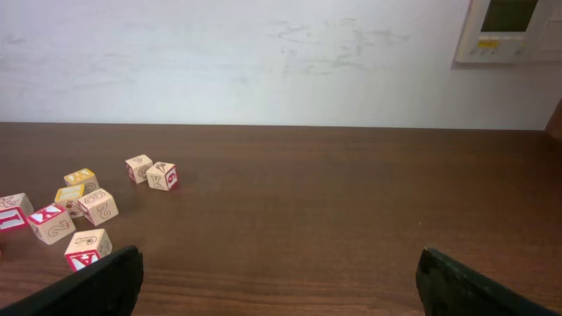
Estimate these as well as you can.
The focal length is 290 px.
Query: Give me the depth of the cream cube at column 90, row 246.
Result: I'd say 284 mm.
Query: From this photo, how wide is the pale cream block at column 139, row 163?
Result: 36 mm
